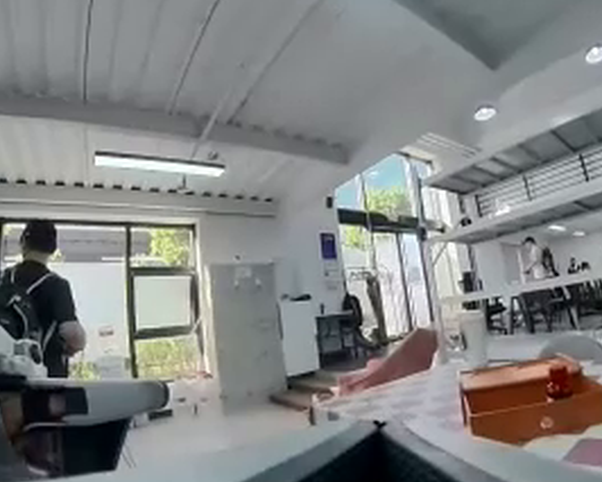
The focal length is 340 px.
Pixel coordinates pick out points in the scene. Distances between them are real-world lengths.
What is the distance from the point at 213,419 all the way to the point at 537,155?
13.632 feet

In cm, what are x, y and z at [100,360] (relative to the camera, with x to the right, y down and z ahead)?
(-232.3, 131.1, 368.5)

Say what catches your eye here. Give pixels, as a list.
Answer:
- box [532, 399]

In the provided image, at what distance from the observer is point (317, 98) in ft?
9.604

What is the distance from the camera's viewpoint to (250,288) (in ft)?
15.105

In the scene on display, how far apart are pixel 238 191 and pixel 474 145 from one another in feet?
19.247

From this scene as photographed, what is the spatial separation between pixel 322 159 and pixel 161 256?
2683 millimetres

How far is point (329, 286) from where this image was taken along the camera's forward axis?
18.059 feet

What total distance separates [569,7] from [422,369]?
2772mm

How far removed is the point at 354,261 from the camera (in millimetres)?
5673

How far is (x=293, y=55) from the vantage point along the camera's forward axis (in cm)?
239.5

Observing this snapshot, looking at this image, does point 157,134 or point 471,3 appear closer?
point 471,3

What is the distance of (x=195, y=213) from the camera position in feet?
16.115

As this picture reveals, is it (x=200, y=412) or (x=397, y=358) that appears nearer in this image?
(x=397, y=358)

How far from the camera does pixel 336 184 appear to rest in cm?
423.4

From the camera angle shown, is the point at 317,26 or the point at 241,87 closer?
the point at 317,26

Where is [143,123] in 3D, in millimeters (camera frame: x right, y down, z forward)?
(-1357, -986, 2850)

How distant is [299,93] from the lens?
2860 millimetres
